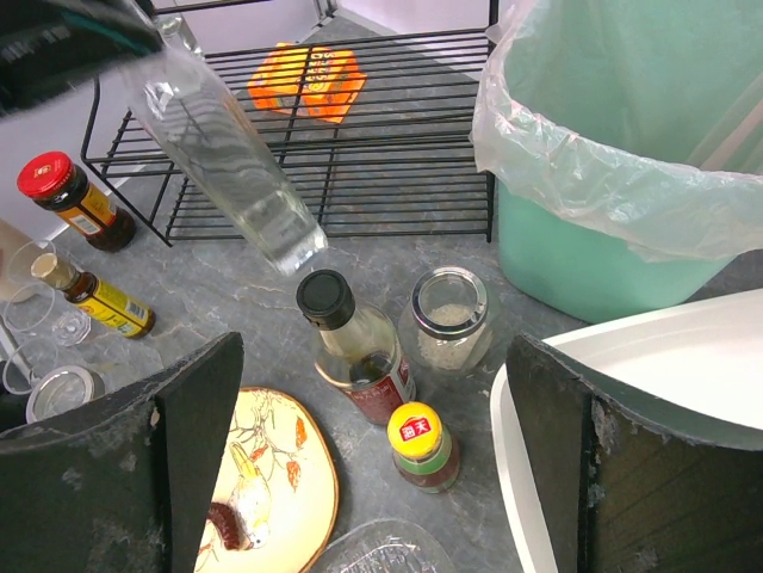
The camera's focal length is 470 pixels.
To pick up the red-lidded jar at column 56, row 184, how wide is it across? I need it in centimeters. 5.6 cm
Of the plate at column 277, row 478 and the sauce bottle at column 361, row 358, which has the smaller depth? the sauce bottle
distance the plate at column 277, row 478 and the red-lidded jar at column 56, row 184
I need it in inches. 16.4 in
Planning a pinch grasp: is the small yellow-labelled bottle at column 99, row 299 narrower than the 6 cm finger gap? yes
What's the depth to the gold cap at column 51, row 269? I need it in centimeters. 44.6 cm
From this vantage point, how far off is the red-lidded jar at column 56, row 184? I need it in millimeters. 533 mm
